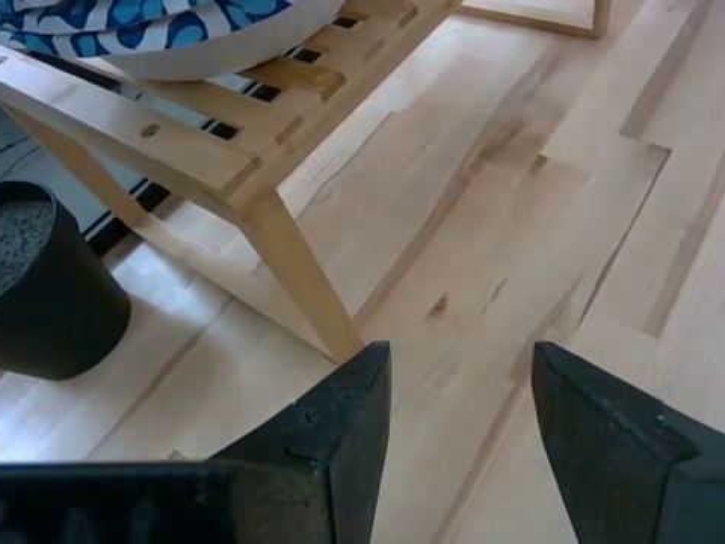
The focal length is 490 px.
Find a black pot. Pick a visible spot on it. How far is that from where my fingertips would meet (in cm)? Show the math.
Where the fingertips would meet: at (463, 362), depth: about 11.0 cm
Black pot: at (14, 287), depth: about 26.8 cm
Ahead = object depth - fingertip depth = 26.8 - 11.0 = 15.8 cm
Right of the fingertips: about -23.4 cm
Down from the fingertips: about -1.3 cm
Straight-line distance = sqrt(ahead^2 + right^2 + down^2) = sqrt(15.8^2 + (-23.4)^2 + (-1.3)^2) = 28.3 cm
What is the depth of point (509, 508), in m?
0.252
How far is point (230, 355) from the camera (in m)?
0.334
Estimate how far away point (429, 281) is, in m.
0.338
